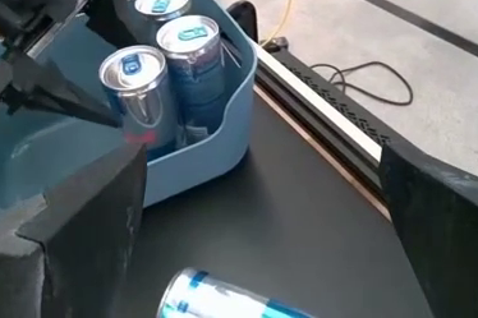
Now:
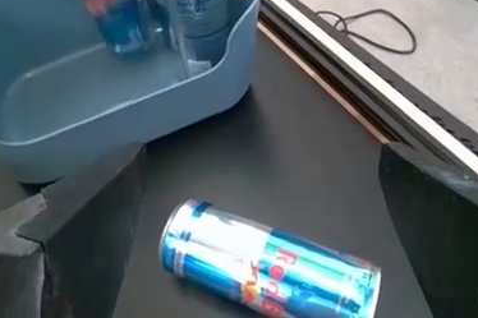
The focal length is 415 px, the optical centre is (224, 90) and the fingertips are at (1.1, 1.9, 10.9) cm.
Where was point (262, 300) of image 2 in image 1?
out of view
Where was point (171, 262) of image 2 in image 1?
out of view
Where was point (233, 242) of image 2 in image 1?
[229, 313]
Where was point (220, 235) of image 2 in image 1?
[217, 306]
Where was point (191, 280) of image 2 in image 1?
out of view
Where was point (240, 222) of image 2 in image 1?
[237, 293]
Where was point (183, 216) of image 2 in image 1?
[181, 286]
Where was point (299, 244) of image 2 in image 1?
[295, 315]
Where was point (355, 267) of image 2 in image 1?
out of view
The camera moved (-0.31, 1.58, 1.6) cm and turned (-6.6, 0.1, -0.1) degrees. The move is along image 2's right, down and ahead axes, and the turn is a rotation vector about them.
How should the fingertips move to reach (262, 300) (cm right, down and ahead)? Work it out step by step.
Match in image 1: out of view, so can't triangulate
Depth ≈ 25.3 cm
Right of the camera = (x − centre x) × depth ÷ focal length = (262 − 224) × 25.3 ÷ 415 = 2.3 cm
Down from the camera = (y − centre y) × depth ÷ focal length = (300 − 90) × 25.3 ÷ 415 = 12.8 cm
From the fingertips = (right, down, depth) − fingertips = (2.3, 12.8, 25.3) − (1.1, 1.9, 10.9) = (1.2, 10.9, 14.4) cm
Is that point where the fingertips would close? no
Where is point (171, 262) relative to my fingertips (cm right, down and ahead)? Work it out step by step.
Match in image 1: out of view, so can't triangulate
Depth ≈ 27.3 cm
Right of the camera = (x − centre x) × depth ÷ focal length = (171 − 224) × 27.3 ÷ 415 = -3.5 cm
Down from the camera = (y − centre y) × depth ÷ focal length = (262 − 90) × 27.3 ÷ 415 = 11.3 cm
From the fingertips = (right, down, depth) − fingertips = (-3.5, 11.3, 27.3) − (1.1, 1.9, 10.9) = (-4.6, 9.4, 16.4) cm
Is that point where the fingertips would close? no
